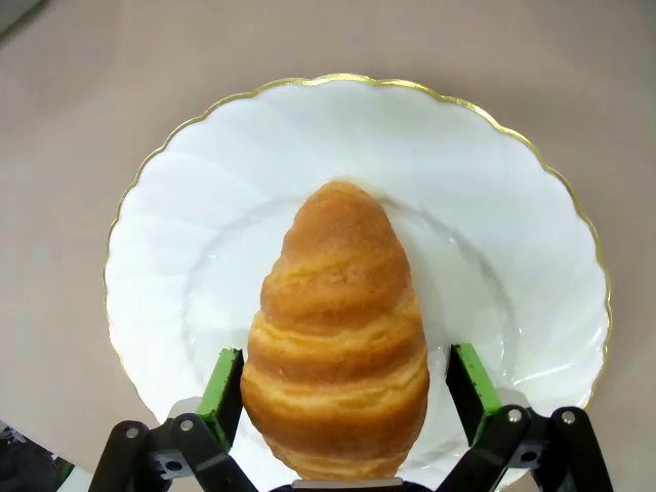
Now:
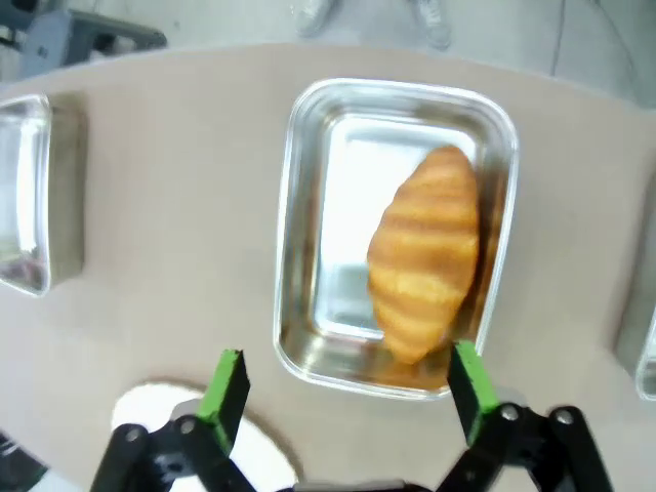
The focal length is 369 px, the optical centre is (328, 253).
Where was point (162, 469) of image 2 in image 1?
on the gripper
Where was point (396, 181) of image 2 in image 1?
out of view
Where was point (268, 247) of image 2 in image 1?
out of view
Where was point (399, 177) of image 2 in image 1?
out of view
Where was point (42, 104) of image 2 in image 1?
out of view
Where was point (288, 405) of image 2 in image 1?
[569, 79]
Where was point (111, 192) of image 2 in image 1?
out of view
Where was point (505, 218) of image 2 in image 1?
out of view
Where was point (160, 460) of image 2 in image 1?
on the gripper
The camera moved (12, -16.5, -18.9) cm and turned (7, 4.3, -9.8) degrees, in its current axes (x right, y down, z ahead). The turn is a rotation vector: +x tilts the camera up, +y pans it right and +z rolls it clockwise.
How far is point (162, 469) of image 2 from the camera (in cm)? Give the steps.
Match in image 1: it moves with the camera, so can't triangulate
Depth ≈ 8.6 cm
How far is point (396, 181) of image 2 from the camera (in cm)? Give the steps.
Match in image 1: out of view, so can't triangulate
Depth ≈ 24.7 cm
